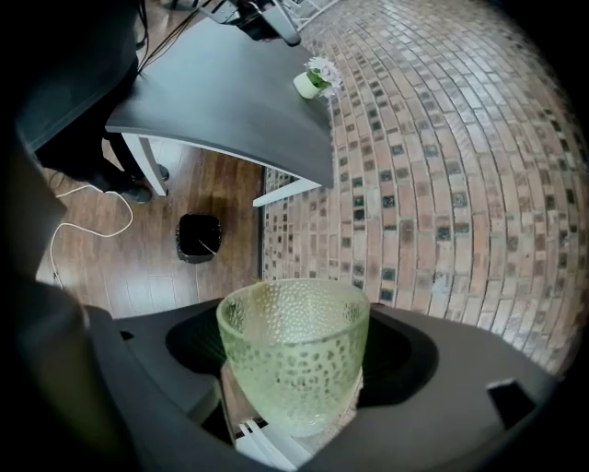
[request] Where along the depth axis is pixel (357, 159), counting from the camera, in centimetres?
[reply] It's about 52.8 cm away.
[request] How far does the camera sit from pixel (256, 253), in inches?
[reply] About 46.1 in from the camera.
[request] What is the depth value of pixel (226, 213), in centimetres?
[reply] Around 102.7 cm.
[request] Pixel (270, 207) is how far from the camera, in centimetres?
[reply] Somewhere near 105.0 cm.
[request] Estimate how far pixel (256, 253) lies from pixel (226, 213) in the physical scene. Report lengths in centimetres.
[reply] I'd say 41.9 cm.
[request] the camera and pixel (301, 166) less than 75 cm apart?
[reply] Yes.
